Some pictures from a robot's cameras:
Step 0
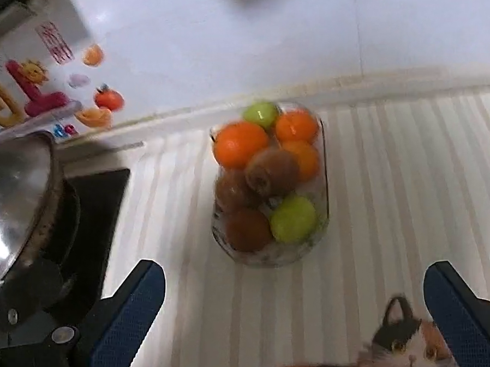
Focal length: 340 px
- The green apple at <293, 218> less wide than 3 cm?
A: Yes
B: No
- B
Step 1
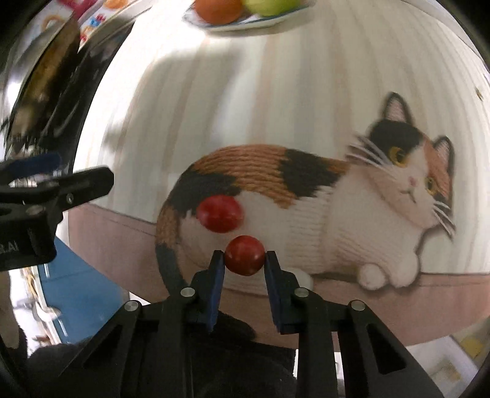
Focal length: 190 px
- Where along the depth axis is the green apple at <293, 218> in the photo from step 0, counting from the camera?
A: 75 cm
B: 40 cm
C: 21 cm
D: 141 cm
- B
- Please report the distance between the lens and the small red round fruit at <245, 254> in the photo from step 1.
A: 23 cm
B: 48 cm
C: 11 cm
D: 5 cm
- C
